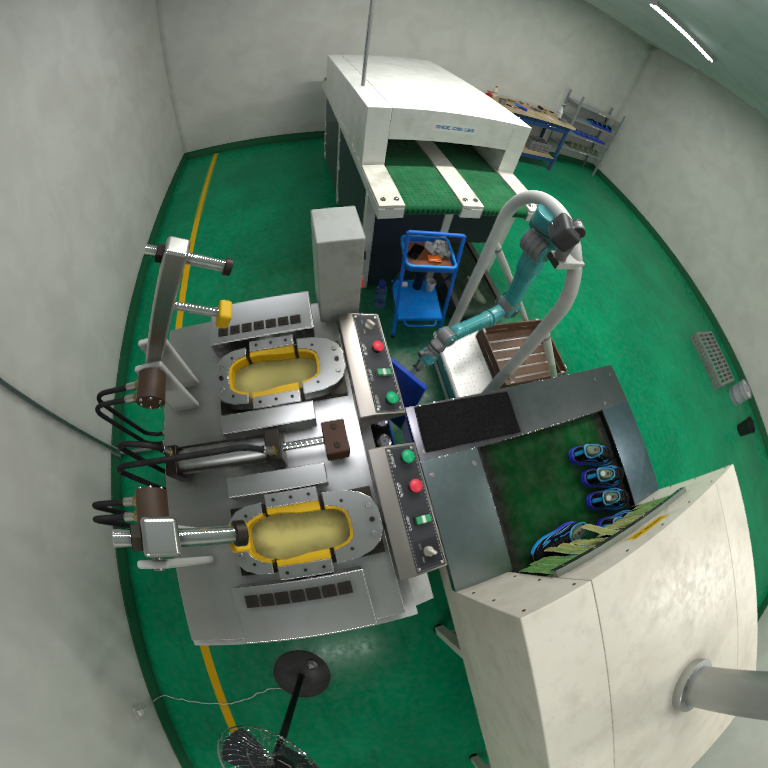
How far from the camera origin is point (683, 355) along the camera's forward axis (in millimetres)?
2818

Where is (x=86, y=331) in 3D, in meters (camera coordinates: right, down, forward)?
(-1.868, -0.330, 1.512)

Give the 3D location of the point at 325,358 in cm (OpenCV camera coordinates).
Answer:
(-18.5, -8.1, 105.4)

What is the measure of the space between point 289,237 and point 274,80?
2.443 m

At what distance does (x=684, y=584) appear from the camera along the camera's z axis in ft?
2.009

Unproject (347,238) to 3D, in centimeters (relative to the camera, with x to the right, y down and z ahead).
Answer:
(-10.2, -40.5, 87.4)

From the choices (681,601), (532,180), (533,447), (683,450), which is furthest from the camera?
(532,180)

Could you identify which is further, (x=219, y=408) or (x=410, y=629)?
(x=410, y=629)

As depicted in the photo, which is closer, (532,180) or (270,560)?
(270,560)

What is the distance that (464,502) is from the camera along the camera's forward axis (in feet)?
3.768

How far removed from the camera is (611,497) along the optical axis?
3.681 ft

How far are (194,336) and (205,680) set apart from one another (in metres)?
1.966

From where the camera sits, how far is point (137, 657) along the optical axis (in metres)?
1.118

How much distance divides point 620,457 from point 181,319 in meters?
2.977

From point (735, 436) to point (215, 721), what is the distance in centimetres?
565.4

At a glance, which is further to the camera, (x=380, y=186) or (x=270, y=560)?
(x=380, y=186)

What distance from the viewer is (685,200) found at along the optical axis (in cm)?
311.2

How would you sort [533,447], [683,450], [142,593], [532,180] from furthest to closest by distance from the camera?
[532,180]
[683,450]
[142,593]
[533,447]

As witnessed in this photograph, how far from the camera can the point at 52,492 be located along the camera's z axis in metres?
1.005

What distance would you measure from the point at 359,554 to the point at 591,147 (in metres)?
7.091

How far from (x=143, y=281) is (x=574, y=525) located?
3.465m

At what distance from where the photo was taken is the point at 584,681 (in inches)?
19.61

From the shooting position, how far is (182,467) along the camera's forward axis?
0.829 meters
